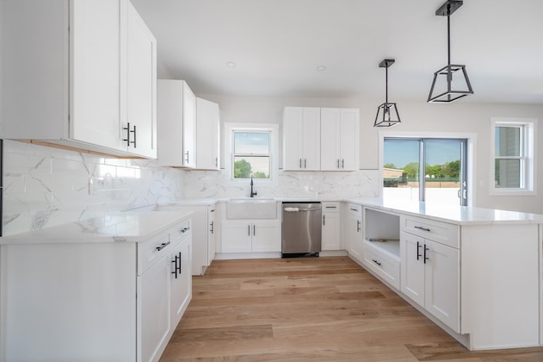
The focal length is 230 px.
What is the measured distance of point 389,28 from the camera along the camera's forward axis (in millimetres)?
2144

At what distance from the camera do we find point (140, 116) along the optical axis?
1.62m

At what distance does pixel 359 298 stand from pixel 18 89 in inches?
111

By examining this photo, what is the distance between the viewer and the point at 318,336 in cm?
171

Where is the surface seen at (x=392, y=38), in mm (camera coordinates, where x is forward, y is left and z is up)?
(2306, -1237, 1452)

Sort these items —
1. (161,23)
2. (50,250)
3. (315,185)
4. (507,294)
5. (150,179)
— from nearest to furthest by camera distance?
(50,250)
(507,294)
(161,23)
(150,179)
(315,185)

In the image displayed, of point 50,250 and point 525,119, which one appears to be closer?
point 50,250

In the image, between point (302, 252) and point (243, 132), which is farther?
point (243, 132)

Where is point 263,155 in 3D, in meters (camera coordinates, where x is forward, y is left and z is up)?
(4.04, 0.14, 0.46)

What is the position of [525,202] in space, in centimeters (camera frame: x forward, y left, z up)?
(431, -482, -41)

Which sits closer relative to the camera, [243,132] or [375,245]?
[375,245]

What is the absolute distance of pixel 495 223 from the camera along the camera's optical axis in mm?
1553

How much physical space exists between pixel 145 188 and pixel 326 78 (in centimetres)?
277

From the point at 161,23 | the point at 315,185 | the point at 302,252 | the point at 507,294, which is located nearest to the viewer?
the point at 507,294

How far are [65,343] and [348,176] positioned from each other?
390 cm

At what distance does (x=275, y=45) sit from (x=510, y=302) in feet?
9.58

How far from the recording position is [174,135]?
8.71 ft

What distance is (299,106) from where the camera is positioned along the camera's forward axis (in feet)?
13.1

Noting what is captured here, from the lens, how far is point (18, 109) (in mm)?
1004

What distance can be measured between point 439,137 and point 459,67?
2.60 meters

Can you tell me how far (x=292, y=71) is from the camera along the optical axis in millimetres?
2994

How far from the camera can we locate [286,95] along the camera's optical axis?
388cm

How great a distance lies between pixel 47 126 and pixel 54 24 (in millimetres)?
446
